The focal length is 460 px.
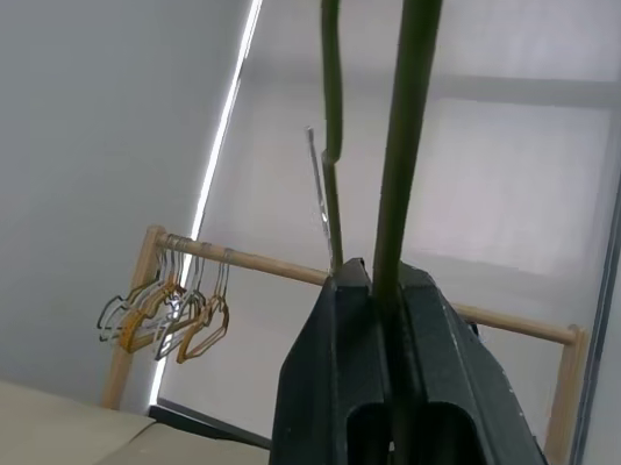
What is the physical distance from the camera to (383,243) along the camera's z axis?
2.84 inches

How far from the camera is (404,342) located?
66 millimetres

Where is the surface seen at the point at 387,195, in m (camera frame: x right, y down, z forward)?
(0.012, -0.005, 0.068)

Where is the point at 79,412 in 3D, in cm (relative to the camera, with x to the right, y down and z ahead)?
(-39.8, 31.0, 78.3)

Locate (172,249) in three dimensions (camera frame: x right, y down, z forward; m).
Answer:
(-0.258, 0.032, 0.868)

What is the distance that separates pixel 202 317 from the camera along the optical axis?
2.694ft

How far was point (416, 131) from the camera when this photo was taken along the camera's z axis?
0.061 metres

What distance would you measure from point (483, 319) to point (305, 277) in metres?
0.318

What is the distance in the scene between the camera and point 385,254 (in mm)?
72

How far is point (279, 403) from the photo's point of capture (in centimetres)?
6.4

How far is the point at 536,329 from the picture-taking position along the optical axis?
72.2cm

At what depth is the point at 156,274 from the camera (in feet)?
2.833

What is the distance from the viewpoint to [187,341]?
74.4 centimetres
